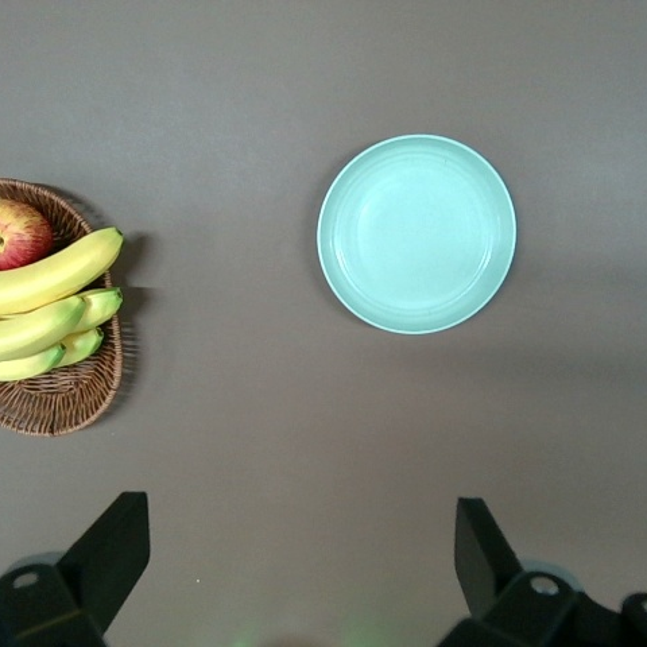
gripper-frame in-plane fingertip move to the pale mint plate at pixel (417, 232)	9 centimetres right, then 13 centimetres up.
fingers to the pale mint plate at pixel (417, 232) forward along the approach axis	39 centimetres.
